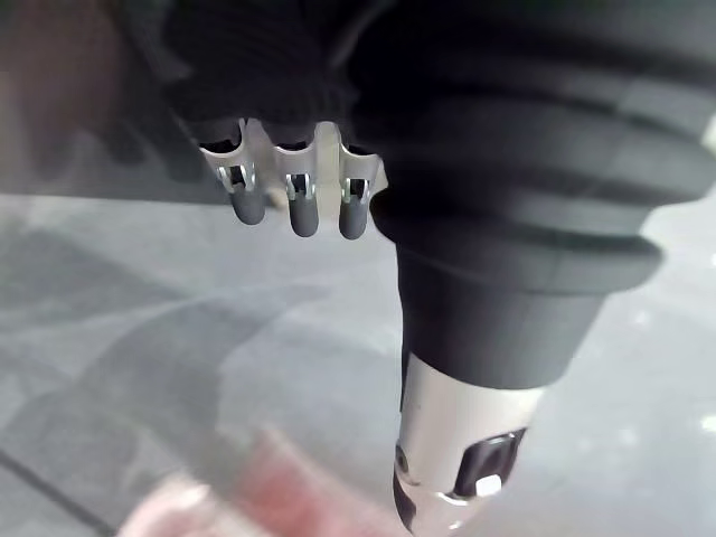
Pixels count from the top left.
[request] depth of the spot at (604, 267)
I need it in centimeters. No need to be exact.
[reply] 6 centimeters
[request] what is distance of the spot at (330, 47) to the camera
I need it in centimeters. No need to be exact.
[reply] 6 centimeters
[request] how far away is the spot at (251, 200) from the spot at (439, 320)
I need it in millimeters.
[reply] 130 millimeters
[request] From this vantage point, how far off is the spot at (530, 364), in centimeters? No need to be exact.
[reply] 6 centimeters
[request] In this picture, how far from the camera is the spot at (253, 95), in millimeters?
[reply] 84 millimeters
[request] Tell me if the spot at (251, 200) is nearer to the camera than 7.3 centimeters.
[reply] Nope
